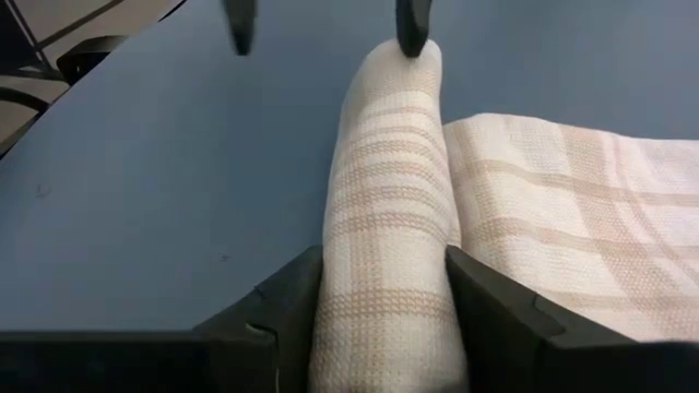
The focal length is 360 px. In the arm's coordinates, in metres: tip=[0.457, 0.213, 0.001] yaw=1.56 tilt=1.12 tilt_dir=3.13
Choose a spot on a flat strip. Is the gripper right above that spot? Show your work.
Flat strip: at (583, 207)
Going straight down, the gripper lands at: (384, 258)
Error right in the picture ≈ 0.081 m
Error up in the picture ≈ 0.030 m
Picture right, in the arm's axes = (cos(yaw), sin(yaw)) = (cos(1.56), sin(1.56)) = (0.011, 1.000)
Picture up, in the arm's axes = (-sin(yaw), cos(yaw)) = (-1.000, 0.011)
Move = error right × picture right + error up × picture up = 0.081 × (0.011, 1.000) + 0.030 × (-1.000, 0.011) = (-0.029, 0.081) m
Target = tip + move = (0.457, 0.213) + (-0.029, 0.081) = (0.428, 0.294) m
Length of the move = √((-0.029)² + 0.081²) = 0.086 m
Lined up (within 0.02 m)? 0.086 ≥ 0.02, so no
